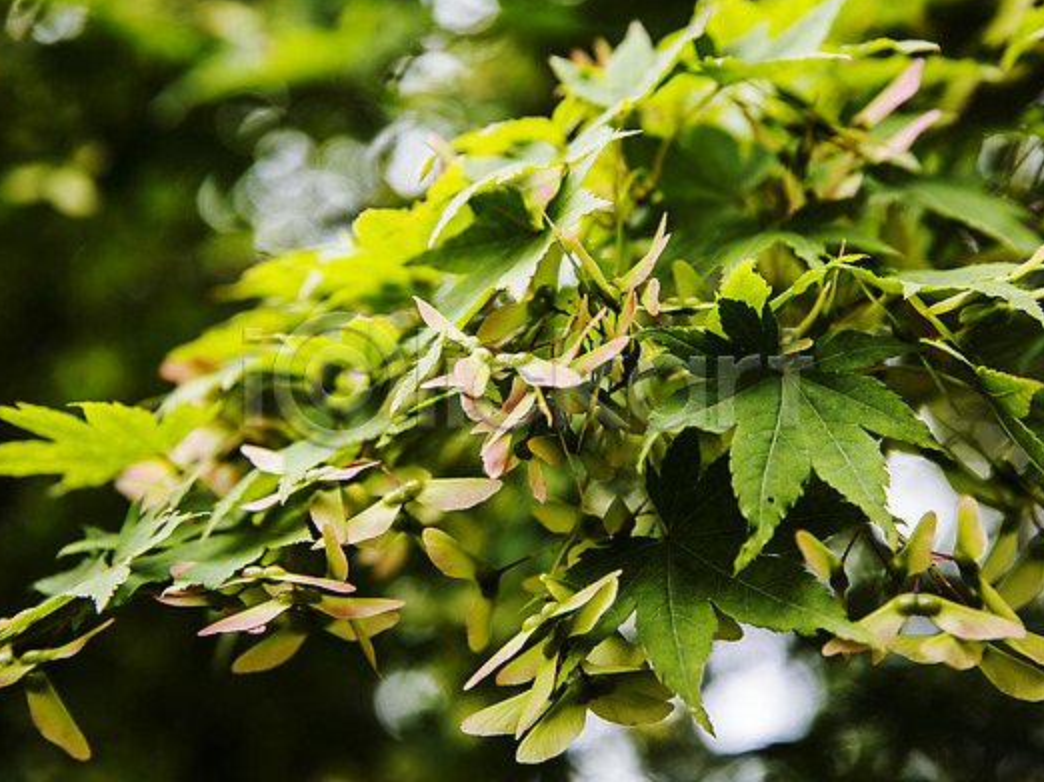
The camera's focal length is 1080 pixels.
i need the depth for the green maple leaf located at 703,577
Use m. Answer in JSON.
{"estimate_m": 0.191}
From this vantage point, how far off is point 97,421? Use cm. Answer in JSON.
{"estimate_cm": 23.7}
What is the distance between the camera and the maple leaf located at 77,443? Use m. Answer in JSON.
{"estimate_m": 0.242}
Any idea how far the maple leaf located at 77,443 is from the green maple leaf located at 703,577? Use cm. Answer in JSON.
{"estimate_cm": 14.3}
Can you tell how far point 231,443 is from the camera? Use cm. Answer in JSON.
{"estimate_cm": 24.6}
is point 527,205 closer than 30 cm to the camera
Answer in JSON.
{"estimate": true}
